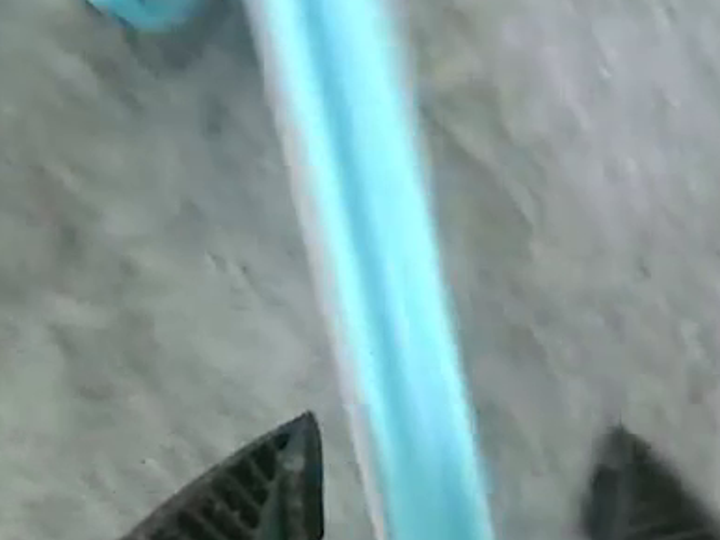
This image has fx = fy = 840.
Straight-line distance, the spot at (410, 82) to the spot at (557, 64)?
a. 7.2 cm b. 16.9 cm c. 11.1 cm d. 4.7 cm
d
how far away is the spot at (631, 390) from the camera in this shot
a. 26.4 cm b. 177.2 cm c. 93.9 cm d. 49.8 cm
a
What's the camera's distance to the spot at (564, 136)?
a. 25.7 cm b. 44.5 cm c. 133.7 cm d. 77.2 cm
a
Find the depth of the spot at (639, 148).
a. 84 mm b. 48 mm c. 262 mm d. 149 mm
c
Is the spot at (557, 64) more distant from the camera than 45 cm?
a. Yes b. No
b
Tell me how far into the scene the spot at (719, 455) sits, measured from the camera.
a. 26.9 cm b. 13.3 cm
a
